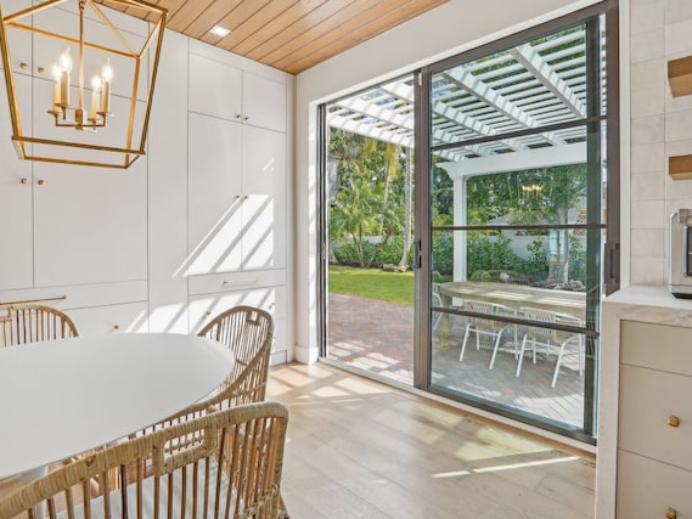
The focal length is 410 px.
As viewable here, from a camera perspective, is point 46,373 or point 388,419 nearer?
point 46,373

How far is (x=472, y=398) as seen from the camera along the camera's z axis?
2.68 meters

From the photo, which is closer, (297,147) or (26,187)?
(26,187)

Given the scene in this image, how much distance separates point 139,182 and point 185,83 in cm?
83

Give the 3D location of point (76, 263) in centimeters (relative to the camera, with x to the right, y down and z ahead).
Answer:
(-165, 2, 258)

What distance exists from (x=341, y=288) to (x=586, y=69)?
293cm

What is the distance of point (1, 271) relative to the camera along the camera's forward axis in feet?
7.66

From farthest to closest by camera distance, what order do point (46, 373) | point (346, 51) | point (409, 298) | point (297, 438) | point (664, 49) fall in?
point (409, 298) → point (346, 51) → point (297, 438) → point (664, 49) → point (46, 373)

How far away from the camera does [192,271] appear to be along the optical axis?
10.2 ft

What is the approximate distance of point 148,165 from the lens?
2.87 metres

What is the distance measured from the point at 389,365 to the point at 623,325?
248cm

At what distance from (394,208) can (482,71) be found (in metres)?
2.58

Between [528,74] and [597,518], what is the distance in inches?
88.0

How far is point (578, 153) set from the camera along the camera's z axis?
2165 mm

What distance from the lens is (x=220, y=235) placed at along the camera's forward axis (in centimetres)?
326

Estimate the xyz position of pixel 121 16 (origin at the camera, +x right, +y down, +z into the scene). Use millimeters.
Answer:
(-1472, -1596, 2756)

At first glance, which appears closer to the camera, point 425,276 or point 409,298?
point 425,276

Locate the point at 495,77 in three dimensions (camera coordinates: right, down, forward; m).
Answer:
(0.93, -1.14, 2.52)

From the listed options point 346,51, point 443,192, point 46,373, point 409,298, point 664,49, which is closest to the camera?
point 46,373

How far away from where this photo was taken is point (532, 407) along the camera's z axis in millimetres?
2413

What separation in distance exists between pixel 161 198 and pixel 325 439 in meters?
1.96

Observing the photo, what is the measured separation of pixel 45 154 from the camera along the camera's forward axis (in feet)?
8.15

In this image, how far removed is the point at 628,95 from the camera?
188 cm
